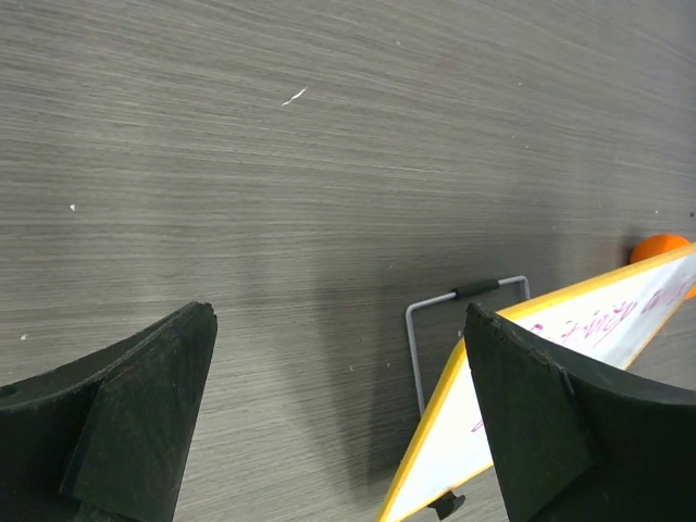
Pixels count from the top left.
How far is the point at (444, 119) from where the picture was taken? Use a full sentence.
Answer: The scene depth at the point at (444, 119) is 37.7cm.
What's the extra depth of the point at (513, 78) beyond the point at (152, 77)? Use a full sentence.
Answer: The difference in camera distance, the point at (513, 78) minus the point at (152, 77), is 17.3cm.
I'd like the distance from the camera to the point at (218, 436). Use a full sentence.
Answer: From where the picture was taken, the point at (218, 436) is about 27.0cm away.
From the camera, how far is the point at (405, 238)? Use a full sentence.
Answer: Seen from the camera, the point at (405, 238) lies at a depth of 35.2cm.
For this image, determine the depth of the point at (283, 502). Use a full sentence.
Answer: The point at (283, 502) has a depth from the camera of 29.1cm.
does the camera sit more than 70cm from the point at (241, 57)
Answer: No
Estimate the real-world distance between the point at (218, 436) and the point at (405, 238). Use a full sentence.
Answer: Measured point to point, the point at (218, 436) and the point at (405, 238) are 20.1cm apart.
